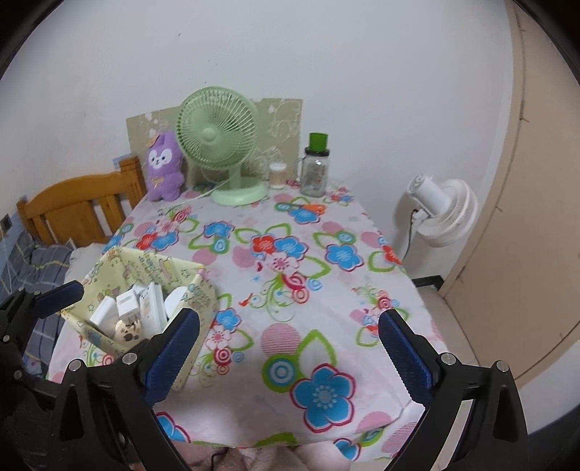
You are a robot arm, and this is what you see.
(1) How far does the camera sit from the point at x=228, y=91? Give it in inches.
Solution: 15.1
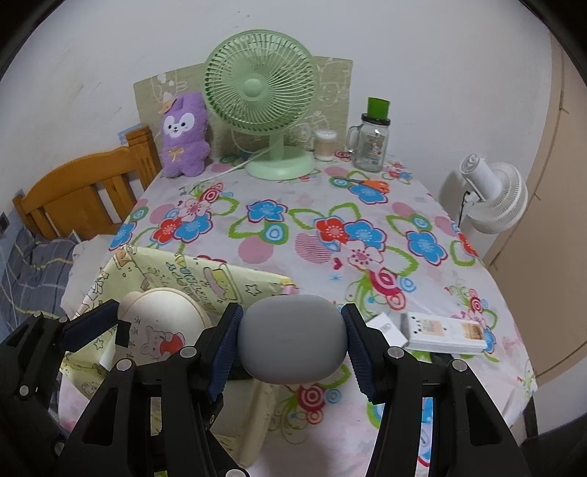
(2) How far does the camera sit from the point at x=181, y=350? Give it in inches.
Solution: 3.0
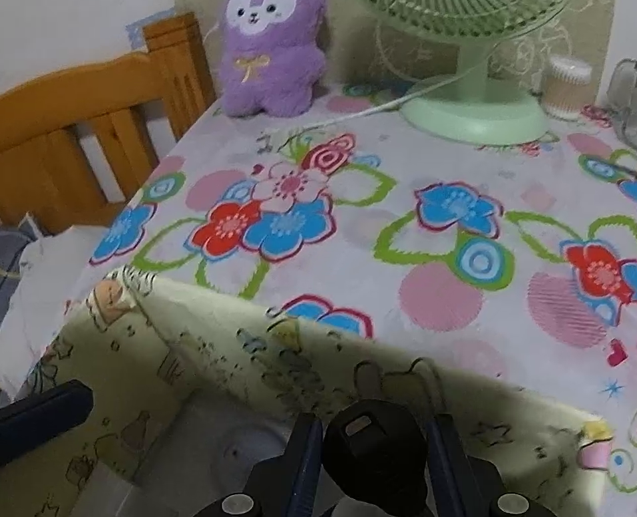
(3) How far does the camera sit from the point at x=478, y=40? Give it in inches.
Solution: 12.2
